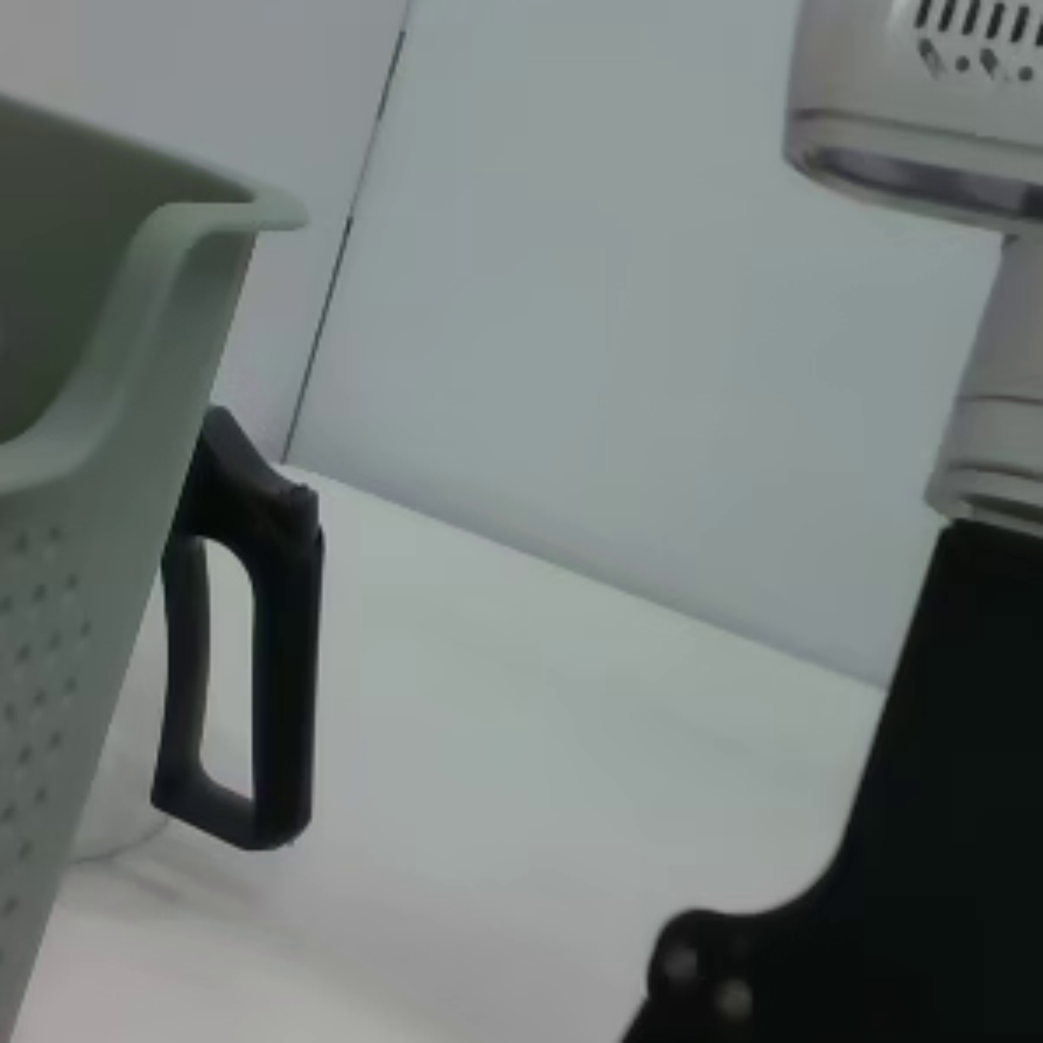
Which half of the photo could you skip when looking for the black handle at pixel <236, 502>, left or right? Right.
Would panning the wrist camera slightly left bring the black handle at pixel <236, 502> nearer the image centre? Yes.
